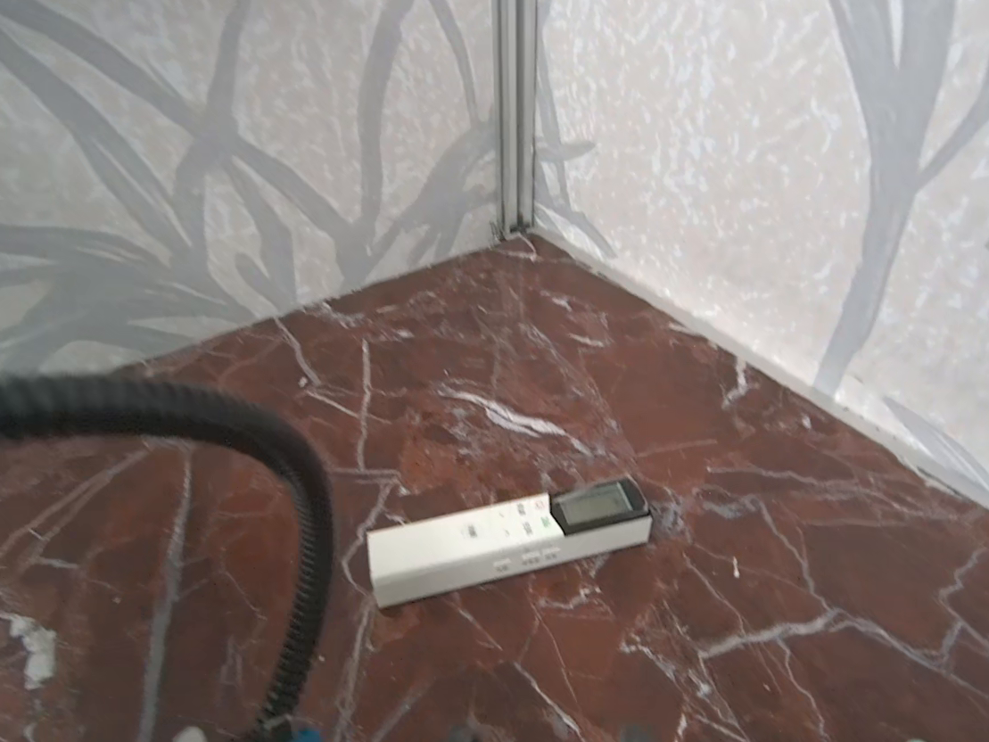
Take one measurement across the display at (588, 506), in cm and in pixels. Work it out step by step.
Physical span: about 3.8 cm
Edge pixels: (563, 514), (626, 495)
Apparent span = sqrt((626 - 563)^2 + (514 - 495)^2) = 66 px
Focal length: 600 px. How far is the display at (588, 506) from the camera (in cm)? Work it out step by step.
Depth = focal length * physical span / apparent span = 600 * 3.8 / 66 = 34.5 cm
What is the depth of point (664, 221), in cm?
55.7
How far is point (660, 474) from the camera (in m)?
0.388
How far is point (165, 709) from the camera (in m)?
0.274
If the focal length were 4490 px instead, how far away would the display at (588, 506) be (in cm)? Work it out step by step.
Depth = focal length * physical span / apparent span = 4490 * 3.8 / 66 = 258.5 cm
